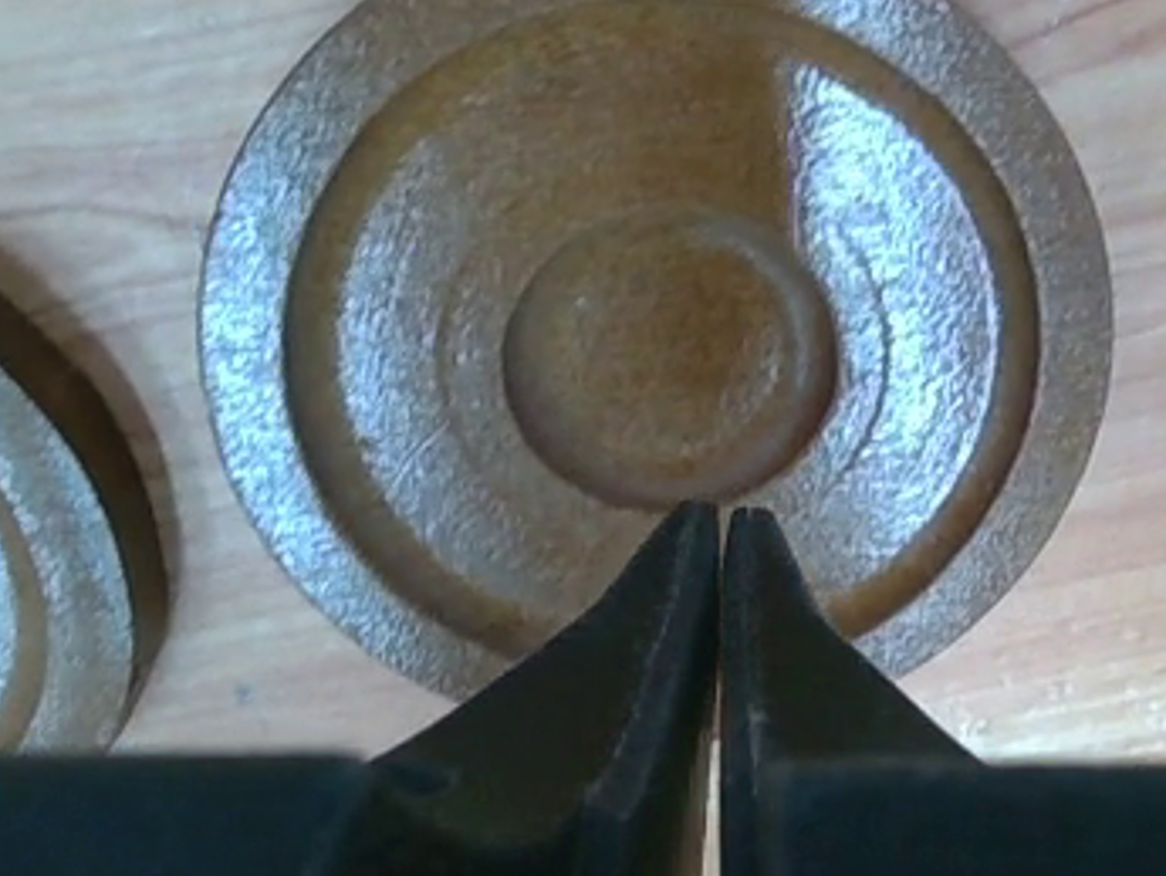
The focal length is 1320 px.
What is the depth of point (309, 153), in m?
0.15
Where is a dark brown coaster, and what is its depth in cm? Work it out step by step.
Pixel: (647, 208)
Endpoints: (205, 313), (1106, 270)
Size in the image = sqrt((1106 - 205)^2 + (313 - 270)^2) = 902 px
True size: about 10.6 cm
Depth = focal length * true size / size in the image = 1320 * 10.6 / 902 = 15.5 cm
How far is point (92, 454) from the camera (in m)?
0.16
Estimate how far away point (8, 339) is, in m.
0.16
